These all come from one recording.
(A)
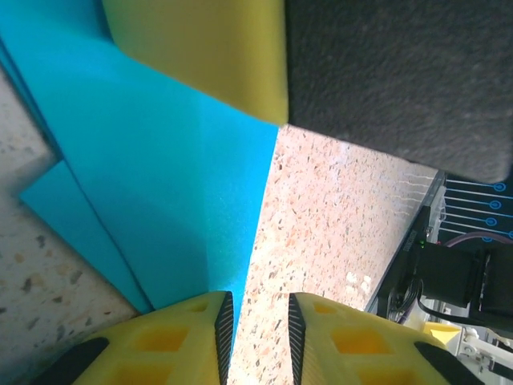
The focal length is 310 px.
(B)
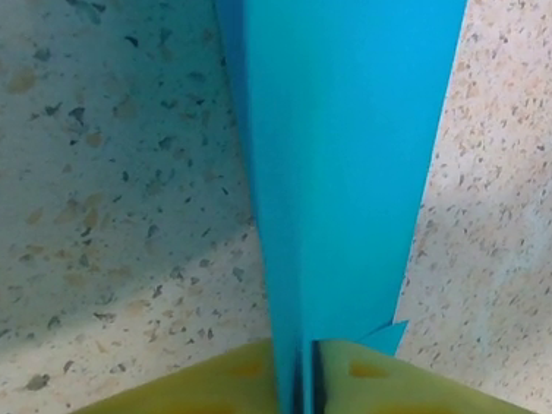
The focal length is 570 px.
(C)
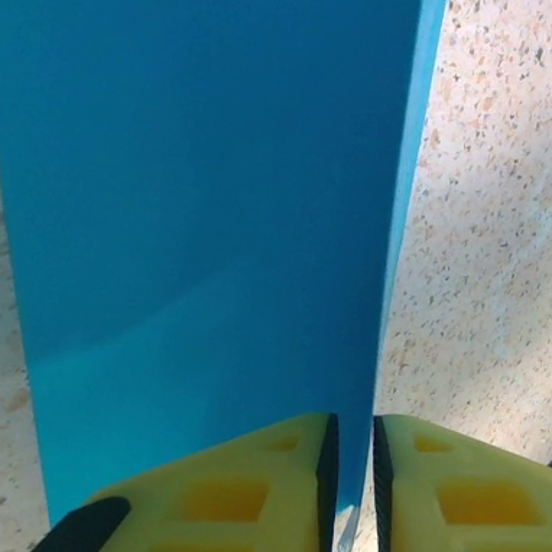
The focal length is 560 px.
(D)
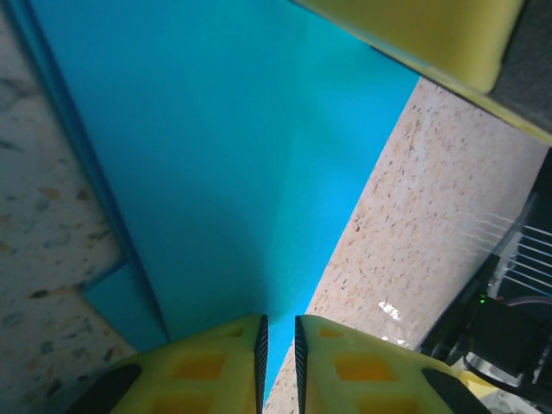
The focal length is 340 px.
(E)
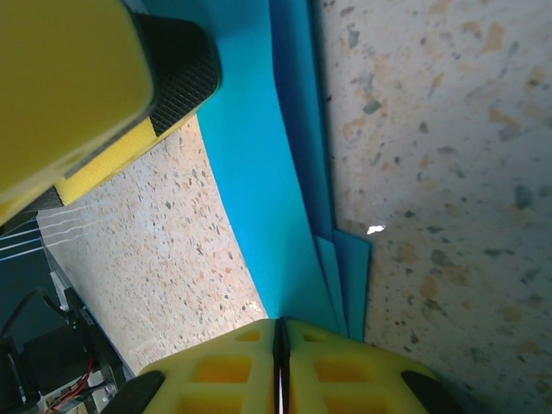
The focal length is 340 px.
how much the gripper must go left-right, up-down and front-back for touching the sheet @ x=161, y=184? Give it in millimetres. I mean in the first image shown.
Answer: left 24, up 40, back 0
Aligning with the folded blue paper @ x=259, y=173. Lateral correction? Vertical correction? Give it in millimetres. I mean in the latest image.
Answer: left 6, up 45
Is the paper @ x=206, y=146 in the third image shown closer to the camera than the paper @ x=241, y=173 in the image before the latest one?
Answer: No
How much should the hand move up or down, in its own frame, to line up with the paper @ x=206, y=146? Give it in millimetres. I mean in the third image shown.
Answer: up 41
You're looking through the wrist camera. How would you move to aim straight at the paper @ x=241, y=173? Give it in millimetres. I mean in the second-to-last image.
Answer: left 8, up 47
